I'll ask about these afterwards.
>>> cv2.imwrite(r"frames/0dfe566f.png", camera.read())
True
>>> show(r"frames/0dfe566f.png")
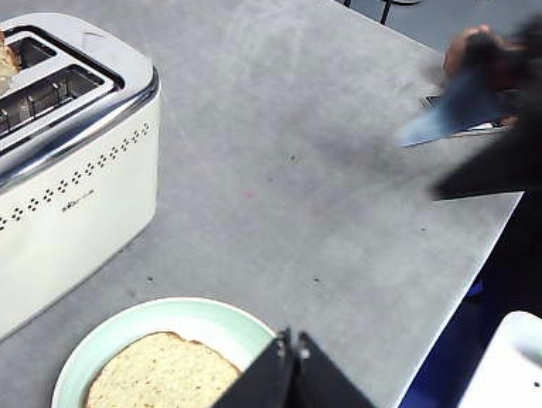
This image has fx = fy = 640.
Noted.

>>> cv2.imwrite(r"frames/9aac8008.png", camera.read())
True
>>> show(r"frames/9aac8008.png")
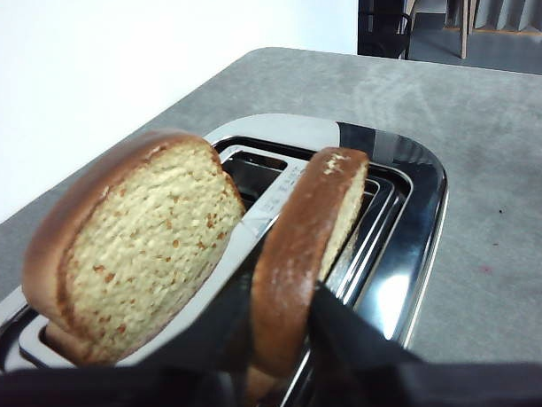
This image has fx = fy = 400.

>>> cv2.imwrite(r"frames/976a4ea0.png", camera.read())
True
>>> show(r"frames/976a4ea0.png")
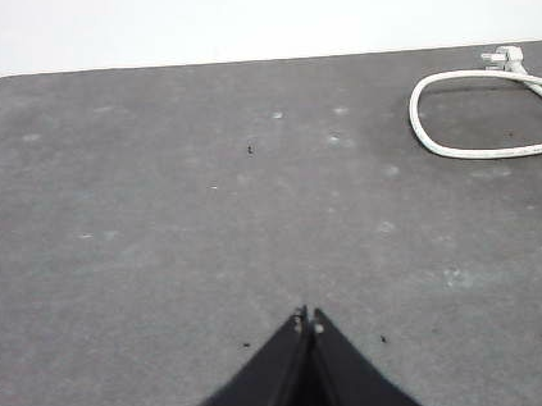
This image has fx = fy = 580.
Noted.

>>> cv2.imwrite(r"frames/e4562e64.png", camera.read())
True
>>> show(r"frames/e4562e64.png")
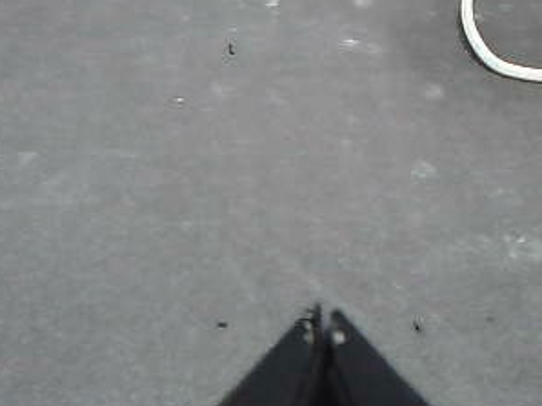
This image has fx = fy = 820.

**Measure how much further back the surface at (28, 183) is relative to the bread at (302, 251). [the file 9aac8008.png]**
42.4 centimetres.

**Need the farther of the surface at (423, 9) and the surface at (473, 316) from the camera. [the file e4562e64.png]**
The surface at (423, 9).

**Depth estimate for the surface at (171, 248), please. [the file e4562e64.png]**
34.7 centimetres.

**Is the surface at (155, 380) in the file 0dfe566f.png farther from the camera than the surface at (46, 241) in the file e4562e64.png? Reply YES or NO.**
YES.

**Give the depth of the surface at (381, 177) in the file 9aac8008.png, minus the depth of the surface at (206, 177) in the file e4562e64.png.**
-17.9 centimetres.

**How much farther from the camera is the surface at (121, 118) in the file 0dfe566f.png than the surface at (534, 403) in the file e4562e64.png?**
23.2 centimetres.

